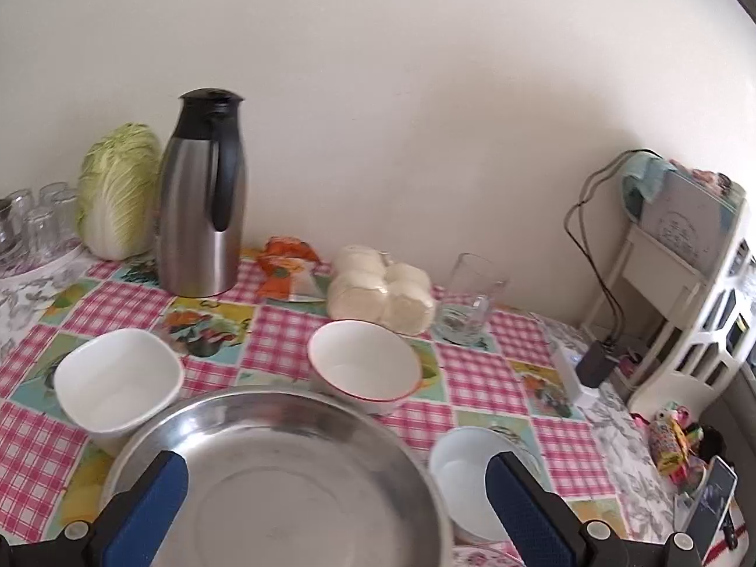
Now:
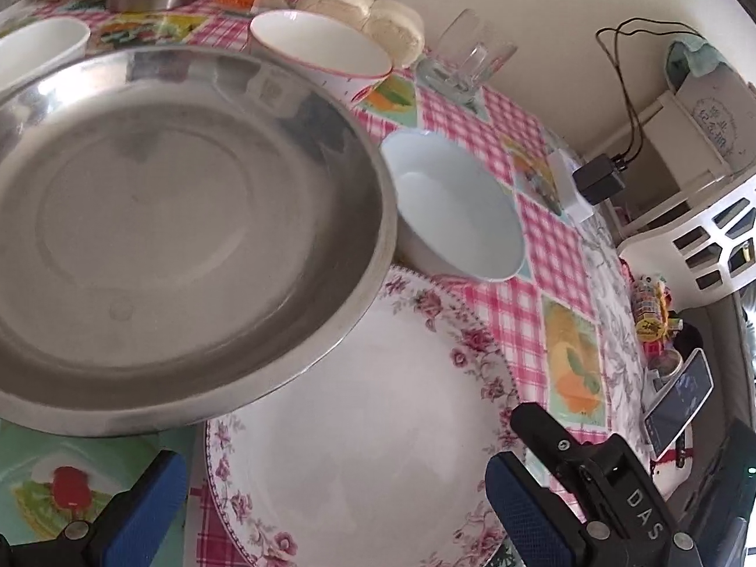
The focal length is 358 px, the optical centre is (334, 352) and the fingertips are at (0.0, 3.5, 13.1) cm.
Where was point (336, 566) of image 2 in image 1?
out of view
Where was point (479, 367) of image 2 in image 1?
out of view
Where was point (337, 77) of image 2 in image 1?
[386, 403]
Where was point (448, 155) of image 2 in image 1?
[475, 438]
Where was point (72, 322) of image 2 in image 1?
out of view
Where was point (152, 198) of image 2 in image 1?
[280, 530]
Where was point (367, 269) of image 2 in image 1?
out of view
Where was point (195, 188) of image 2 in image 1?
[308, 521]
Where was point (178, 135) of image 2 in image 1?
[281, 470]
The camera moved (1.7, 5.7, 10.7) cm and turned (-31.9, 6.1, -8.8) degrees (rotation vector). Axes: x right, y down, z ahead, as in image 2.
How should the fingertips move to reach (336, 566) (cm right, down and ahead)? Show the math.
In image 1: out of view, so can't triangulate
Depth by eye ≈ 15.3 cm
Right of the camera ≈ 0.1 cm
Down from the camera ≈ 10.5 cm
Offset = (right, down, depth) - fingertips = (0.1, 10.5, 15.3) - (0.0, 3.5, 13.1) = (0.1, 7.0, 2.2) cm
Between the fingers? no
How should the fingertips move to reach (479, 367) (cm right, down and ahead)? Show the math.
In image 1: out of view, so can't triangulate
Depth by eye ≈ 21.2 cm
Right of the camera ≈ 9.1 cm
Down from the camera ≈ 0.9 cm
Offset = (right, down, depth) - fingertips = (9.1, 0.9, 21.2) - (0.0, 3.5, 13.1) = (9.1, -2.6, 8.1) cm
Between the fingers? no
